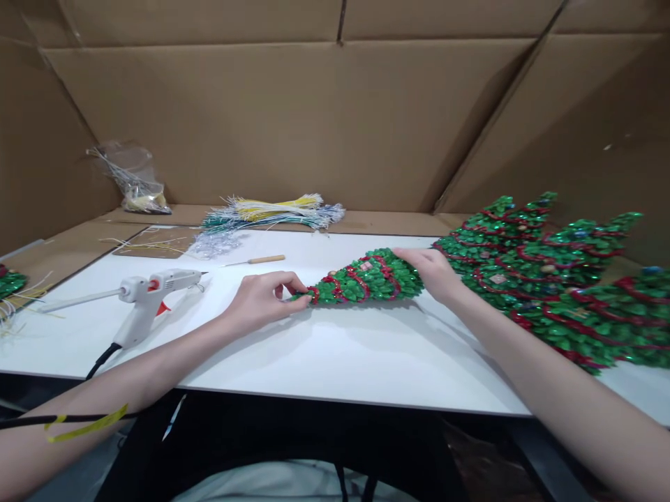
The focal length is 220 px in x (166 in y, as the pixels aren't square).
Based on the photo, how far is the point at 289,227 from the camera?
53.6 centimetres

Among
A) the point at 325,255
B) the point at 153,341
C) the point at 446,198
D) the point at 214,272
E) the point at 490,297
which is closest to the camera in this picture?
the point at 153,341

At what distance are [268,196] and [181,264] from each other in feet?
2.33

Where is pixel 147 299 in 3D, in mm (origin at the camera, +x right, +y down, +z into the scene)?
(-213, 75, 207)

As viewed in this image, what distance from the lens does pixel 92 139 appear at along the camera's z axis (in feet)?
1.40

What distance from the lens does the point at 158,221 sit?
48.6 centimetres

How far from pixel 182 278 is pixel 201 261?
12.9 centimetres

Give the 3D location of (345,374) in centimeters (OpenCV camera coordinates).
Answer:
(0.9, 17.8, 24.7)

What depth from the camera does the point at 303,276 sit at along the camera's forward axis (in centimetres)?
38.4

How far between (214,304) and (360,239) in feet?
1.19

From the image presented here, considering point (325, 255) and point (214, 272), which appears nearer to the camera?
point (214, 272)

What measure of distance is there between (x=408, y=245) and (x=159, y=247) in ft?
1.79

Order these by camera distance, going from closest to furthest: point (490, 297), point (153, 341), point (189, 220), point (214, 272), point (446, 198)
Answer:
1. point (153, 341)
2. point (214, 272)
3. point (490, 297)
4. point (189, 220)
5. point (446, 198)

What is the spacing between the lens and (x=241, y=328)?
8.74 inches

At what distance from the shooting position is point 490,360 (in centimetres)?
29.7

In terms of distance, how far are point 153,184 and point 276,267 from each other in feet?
1.66

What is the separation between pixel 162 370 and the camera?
0.567 ft

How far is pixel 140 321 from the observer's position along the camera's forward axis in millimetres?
209

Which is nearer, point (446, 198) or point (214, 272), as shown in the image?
point (214, 272)

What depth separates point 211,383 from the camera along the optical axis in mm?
205

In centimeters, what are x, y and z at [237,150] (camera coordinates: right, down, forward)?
(-45.2, -62.4, 93.6)

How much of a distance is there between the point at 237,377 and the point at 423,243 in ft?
1.64
